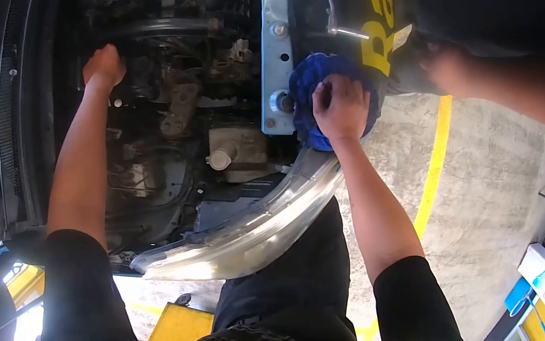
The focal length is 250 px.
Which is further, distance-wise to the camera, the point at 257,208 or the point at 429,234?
the point at 429,234

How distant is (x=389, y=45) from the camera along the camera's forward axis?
455 mm

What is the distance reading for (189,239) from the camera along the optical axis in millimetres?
459

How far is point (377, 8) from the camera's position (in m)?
0.400

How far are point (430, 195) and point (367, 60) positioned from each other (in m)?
1.248

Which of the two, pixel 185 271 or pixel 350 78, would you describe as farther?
pixel 185 271

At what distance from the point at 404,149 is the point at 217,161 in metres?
1.125

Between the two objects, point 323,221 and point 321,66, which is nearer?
point 321,66

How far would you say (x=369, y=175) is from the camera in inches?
14.73

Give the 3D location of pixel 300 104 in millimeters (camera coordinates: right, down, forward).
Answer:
(52, -122, 455)

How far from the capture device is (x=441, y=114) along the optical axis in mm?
1200

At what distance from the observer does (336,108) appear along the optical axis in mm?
423

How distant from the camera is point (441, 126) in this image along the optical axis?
1204mm

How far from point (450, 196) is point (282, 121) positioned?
4.760ft

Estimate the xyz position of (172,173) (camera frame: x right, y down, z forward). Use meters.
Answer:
(-0.276, 0.007, 0.662)

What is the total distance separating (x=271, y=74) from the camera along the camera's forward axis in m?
0.453

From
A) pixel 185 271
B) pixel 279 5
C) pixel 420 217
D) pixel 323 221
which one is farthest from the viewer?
pixel 420 217

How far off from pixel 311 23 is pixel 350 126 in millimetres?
214

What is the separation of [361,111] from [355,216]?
19.5 centimetres

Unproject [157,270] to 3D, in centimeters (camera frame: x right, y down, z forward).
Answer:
(-25.1, 22.0, 48.3)

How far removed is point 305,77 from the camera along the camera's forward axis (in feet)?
1.481

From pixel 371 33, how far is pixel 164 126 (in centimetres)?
52.6

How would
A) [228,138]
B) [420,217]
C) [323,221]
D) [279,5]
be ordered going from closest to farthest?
[279,5]
[228,138]
[323,221]
[420,217]
